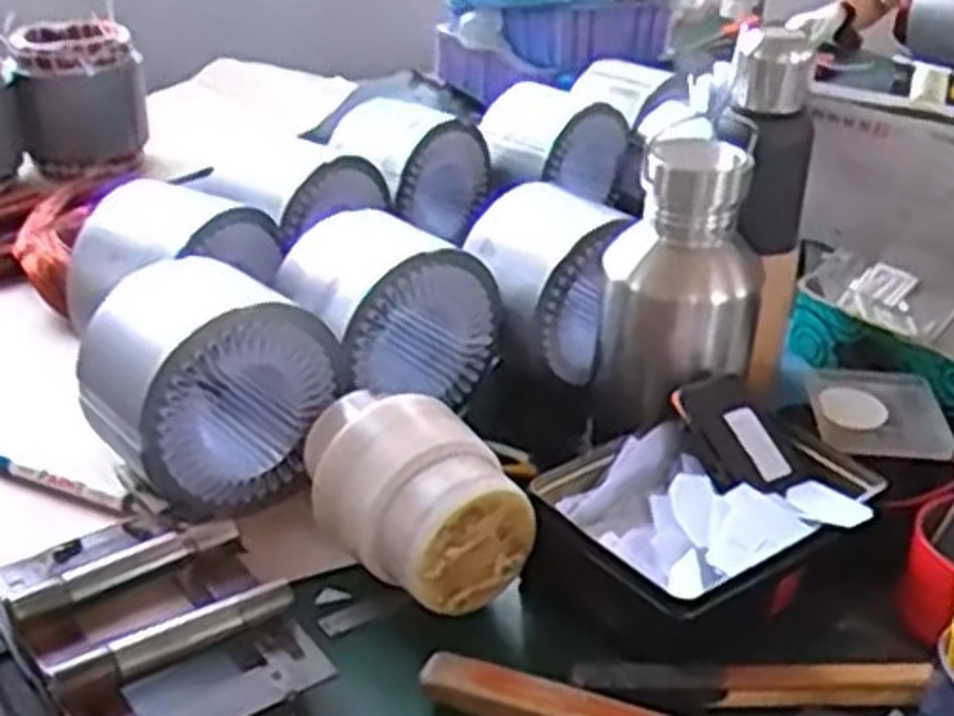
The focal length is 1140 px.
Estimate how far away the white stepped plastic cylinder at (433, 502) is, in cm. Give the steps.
Edge pixels: (324, 410), (508, 587)
Physical span ≈ 16.4 cm
Apparent span = √((508 - 324)² + (587 - 410)²) = 255 px
Depth = focal length · physical span / apparent span = 1140 · 16.4 / 255 = 73.3 cm
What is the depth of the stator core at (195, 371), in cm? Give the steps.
Edge pixels: (79, 335), (300, 472)
Physical span ≈ 18.3 cm
Apparent span = √((300 - 79)² + (472 - 335)²) = 260 px
Depth = focal length · physical span / apparent span = 1140 · 18.3 / 260 = 80.2 cm
